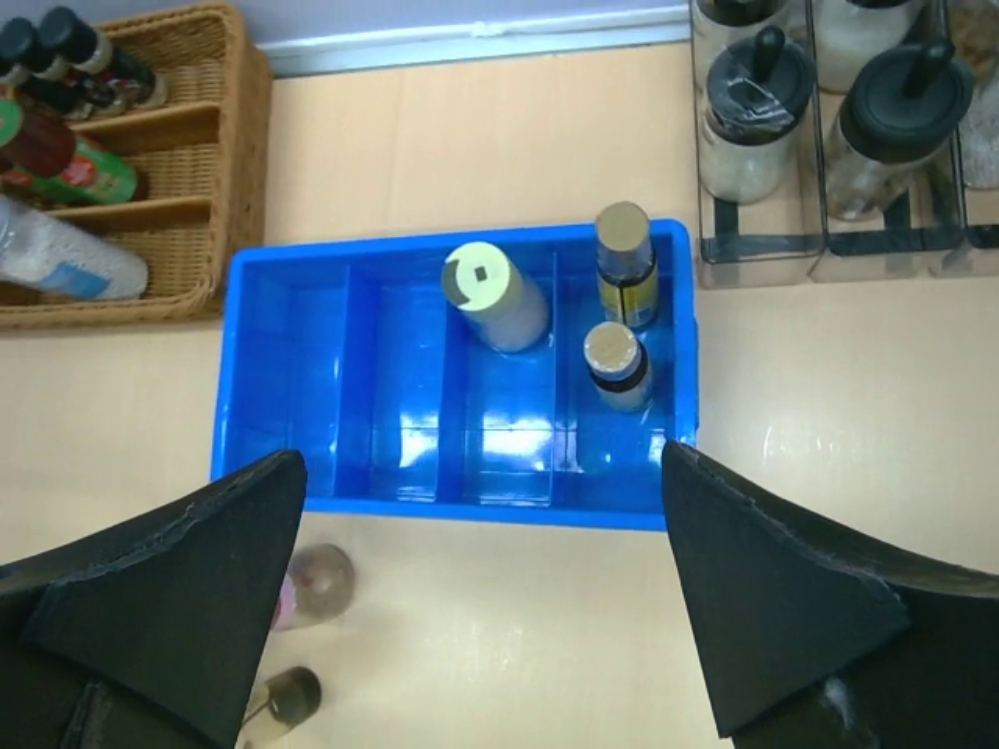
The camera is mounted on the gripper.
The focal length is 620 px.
How far forward of the tool tip is the blue plastic divided tray at x=351, y=365, along the tool axis? Round it.
Answer:
The fingertips would draw even with the blue plastic divided tray at x=351, y=365 after a forward move of 0.24m.
For the blue plastic divided tray at x=351, y=365, what's the left/right correction for the gripper? Round it.
Answer:
I need to move sideways to line up with the blue plastic divided tray at x=351, y=365, and the move is 0.11m left.
